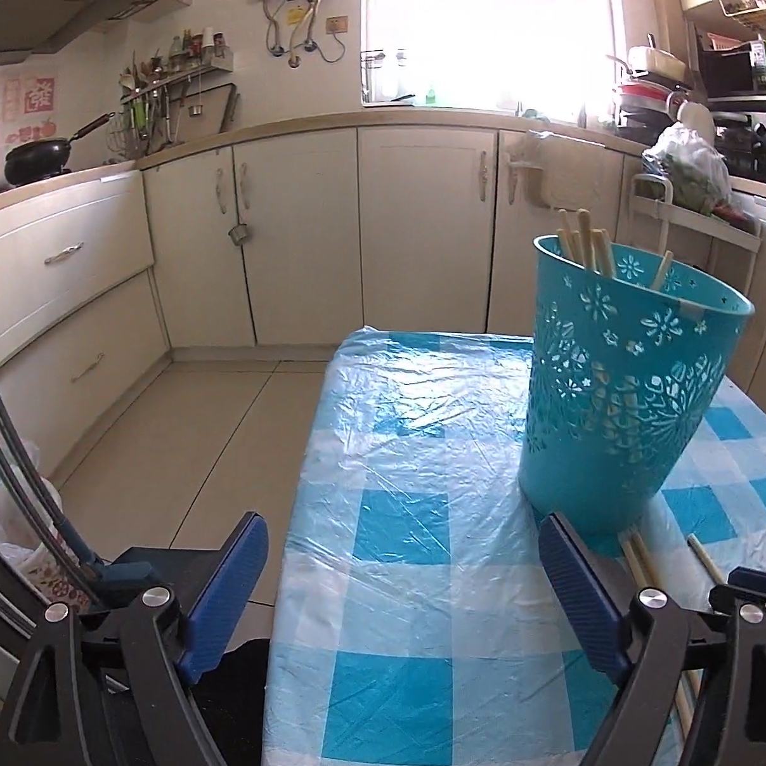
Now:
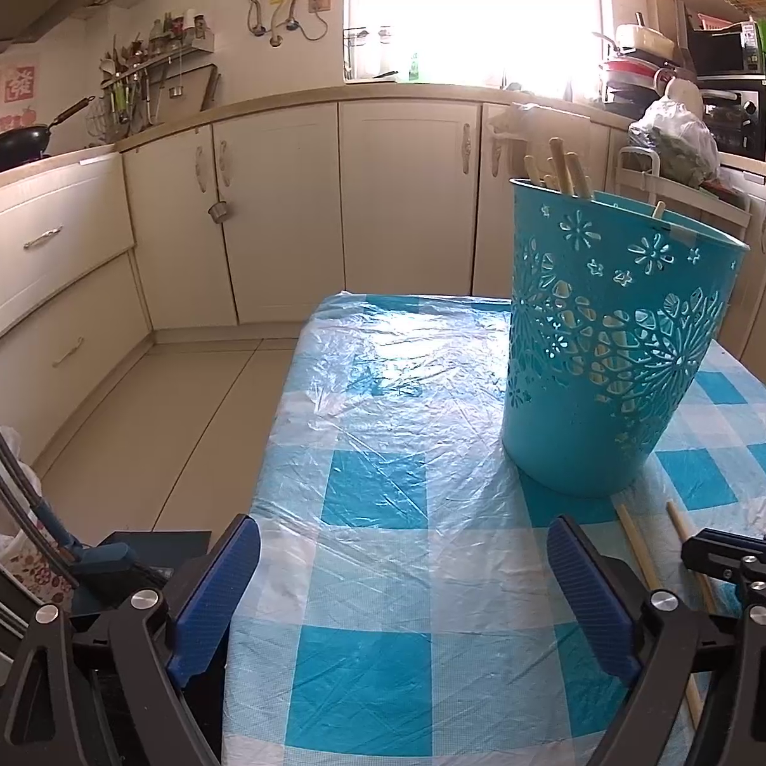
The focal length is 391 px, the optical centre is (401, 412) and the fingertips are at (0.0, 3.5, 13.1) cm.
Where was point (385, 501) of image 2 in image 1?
[411, 539]
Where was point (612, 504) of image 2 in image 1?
[618, 540]
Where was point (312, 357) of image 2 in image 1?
[340, 396]
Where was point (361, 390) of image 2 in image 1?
[387, 430]
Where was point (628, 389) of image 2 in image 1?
[636, 442]
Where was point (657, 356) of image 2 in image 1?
[663, 415]
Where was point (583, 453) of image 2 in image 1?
[593, 497]
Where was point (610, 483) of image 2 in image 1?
[617, 521]
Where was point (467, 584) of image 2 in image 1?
[484, 614]
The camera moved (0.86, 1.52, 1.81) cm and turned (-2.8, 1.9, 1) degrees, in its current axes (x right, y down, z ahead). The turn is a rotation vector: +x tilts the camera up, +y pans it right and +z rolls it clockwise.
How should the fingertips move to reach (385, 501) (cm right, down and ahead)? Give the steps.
Match in image 1: (411, 539)
Lens distortion: too large to triangulate
Estimated depth: about 20.6 cm
Right of the camera = (x - centre x) * depth / focal length = (385 - 401) * 20.6 / 391 = -0.8 cm
Down from the camera = (y - centre y) * depth / focal length = (501 - 412) * 20.6 / 391 = 4.7 cm
Offset = (right, down, depth) - fingertips = (-0.8, 4.7, 20.6) - (0.0, 3.5, 13.1) = (-0.8, 1.2, 7.5) cm
Between the fingers? no
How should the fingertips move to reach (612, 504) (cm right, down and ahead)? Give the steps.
Match in image 1: (618, 540)
Lens distortion: too large to triangulate
Estimated depth: about 20.2 cm
Right of the camera: about 12.5 cm
Down from the camera: about 5.5 cm
Offset = (right, down, depth) - fingertips = (12.5, 5.5, 20.2) - (0.0, 3.5, 13.1) = (12.5, 2.0, 7.1) cm
Between the fingers? no
